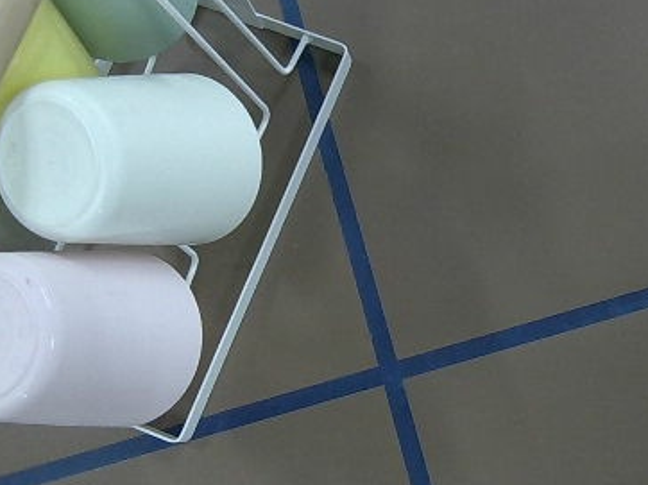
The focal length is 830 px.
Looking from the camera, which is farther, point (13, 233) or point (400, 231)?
point (400, 231)

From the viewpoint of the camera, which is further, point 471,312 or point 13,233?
point 471,312

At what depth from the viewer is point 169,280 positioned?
35.2cm

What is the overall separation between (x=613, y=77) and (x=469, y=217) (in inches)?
4.22

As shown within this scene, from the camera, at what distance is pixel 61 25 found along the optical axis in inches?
13.70

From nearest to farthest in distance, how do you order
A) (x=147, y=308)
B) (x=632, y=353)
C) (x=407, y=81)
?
(x=147, y=308)
(x=632, y=353)
(x=407, y=81)

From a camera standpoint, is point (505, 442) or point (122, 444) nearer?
point (505, 442)

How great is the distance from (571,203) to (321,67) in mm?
157

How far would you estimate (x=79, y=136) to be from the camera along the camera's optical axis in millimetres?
303

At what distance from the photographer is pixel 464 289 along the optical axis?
1.399ft

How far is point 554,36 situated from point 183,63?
0.21 m

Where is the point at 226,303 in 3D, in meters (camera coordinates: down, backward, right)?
(0.033, -0.450, -0.051)

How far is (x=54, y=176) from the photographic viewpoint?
309 millimetres

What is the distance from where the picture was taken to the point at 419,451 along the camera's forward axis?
413mm

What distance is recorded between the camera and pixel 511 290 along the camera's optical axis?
421 millimetres

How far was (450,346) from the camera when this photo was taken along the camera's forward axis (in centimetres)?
42.2

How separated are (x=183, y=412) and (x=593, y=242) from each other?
0.23m

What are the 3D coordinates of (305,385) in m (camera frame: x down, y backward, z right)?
(0.074, -0.433, -0.010)

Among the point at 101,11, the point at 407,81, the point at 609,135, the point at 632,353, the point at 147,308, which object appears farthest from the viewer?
the point at 407,81

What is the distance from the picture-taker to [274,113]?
0.47 meters

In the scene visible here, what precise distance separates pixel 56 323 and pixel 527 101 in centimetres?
26.9

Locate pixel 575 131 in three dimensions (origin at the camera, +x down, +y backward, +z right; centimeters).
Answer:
(-5.9, -43.2, 13.3)

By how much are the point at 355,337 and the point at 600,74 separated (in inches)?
7.53
